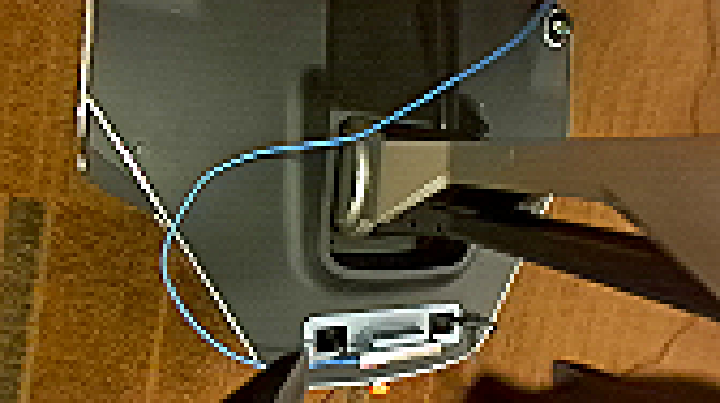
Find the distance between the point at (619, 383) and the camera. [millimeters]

112 mm

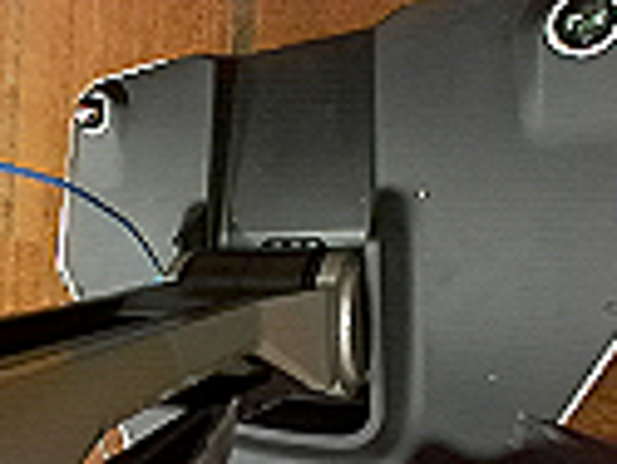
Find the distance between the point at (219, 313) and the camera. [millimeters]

236 mm

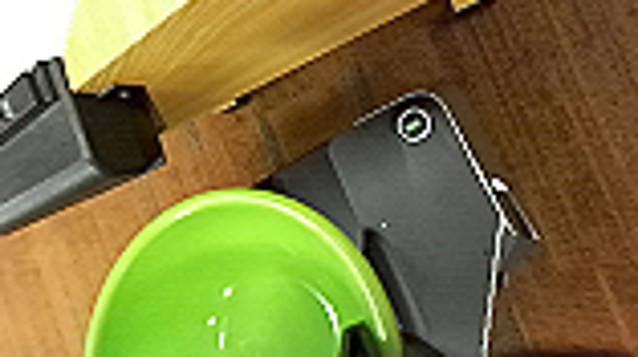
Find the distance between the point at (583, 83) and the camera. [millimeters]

713 mm

